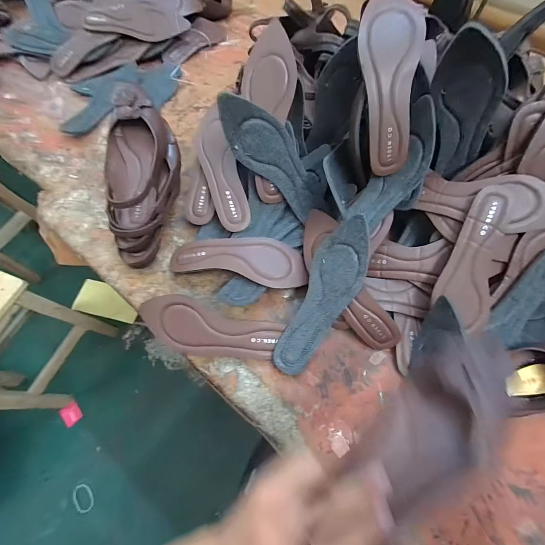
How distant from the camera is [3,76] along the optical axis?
2.412ft

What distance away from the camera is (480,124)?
1.247 feet

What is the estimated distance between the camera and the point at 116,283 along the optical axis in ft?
1.584

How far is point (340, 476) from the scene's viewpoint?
229mm

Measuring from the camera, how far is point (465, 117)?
0.380m

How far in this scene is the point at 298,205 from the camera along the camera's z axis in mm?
473

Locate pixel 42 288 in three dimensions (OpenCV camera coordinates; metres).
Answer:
(-1.078, 0.073, 1.323)

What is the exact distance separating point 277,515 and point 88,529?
1140 millimetres

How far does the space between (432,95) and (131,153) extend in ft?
1.577

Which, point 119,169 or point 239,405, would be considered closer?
point 239,405

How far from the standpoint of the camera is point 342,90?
424 millimetres

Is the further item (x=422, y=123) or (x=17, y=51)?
(x=17, y=51)

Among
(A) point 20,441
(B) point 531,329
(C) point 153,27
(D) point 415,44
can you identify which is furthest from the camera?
(A) point 20,441

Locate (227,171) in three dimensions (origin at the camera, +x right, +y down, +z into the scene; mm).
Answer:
(-78, -177, 480)

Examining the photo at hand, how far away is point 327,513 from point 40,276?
1.572m

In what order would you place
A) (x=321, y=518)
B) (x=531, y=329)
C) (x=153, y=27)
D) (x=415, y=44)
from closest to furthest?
1. (x=321, y=518)
2. (x=415, y=44)
3. (x=531, y=329)
4. (x=153, y=27)

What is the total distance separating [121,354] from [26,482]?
50.7cm

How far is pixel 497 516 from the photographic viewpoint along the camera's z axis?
0.357 metres

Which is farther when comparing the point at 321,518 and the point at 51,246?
the point at 51,246

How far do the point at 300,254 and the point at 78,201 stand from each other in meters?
0.448

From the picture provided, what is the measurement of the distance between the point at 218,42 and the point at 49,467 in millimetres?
1540

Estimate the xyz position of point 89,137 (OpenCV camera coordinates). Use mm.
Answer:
(-426, -315, 646)

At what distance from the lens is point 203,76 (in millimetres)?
734
